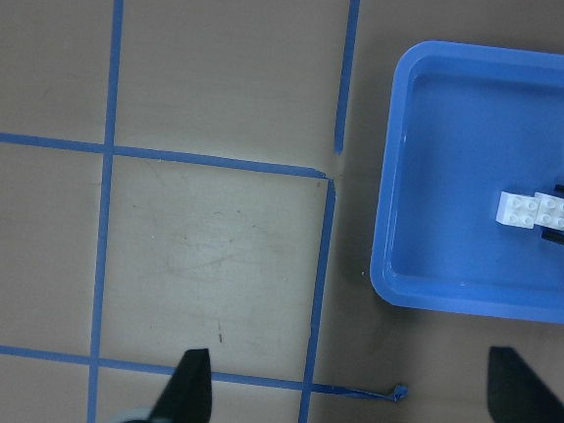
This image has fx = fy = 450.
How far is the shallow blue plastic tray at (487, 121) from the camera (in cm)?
44.8
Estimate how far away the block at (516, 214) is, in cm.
45.0
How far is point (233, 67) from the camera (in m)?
0.475
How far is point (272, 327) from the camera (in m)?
0.505
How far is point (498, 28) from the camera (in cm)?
46.6
